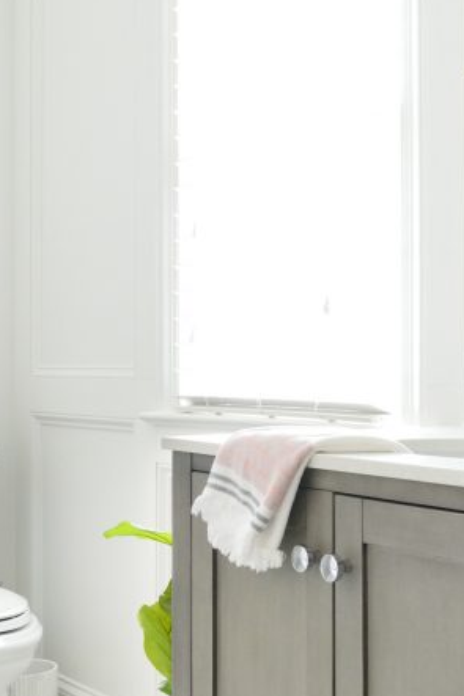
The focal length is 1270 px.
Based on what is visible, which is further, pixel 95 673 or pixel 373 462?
pixel 95 673

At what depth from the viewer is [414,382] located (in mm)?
2257

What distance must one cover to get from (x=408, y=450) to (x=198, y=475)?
300 mm

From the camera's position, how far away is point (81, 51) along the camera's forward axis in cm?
334

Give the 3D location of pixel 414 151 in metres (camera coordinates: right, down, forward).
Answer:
(0.32, -0.35, 2.27)

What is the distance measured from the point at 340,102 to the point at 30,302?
138cm

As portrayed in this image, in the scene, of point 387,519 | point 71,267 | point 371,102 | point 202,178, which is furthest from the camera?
point 71,267

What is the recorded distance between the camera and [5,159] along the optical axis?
3667 millimetres

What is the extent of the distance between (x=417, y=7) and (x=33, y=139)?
5.12 ft

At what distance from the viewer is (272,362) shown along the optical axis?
2642 millimetres

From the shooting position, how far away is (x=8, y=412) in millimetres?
3651

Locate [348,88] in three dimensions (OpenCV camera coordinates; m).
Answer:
(0.22, -0.50, 2.46)

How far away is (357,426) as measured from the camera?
240 centimetres

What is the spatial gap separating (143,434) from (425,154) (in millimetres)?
1120

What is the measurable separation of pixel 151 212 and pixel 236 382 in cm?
53

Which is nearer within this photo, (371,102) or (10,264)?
(371,102)

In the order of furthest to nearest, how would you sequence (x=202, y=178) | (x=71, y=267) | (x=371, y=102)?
(x=71, y=267)
(x=202, y=178)
(x=371, y=102)

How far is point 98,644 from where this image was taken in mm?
3239

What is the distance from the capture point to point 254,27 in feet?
8.91

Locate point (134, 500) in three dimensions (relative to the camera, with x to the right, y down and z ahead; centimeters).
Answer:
(-24, 37, 309)

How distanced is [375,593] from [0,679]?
156 centimetres

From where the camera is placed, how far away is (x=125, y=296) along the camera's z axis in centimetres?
315
